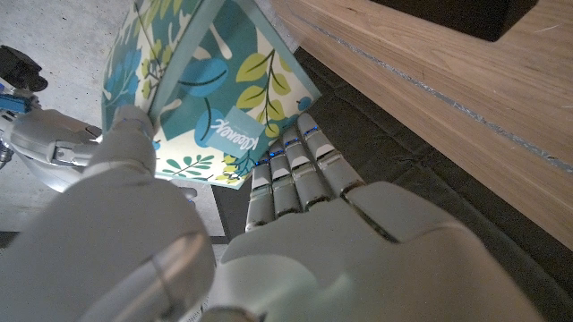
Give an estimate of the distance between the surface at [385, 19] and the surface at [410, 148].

39.6 centimetres.

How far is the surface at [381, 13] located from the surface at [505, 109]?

21.4 centimetres.

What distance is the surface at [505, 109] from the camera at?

26.4 centimetres.

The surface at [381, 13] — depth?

32.3 centimetres.

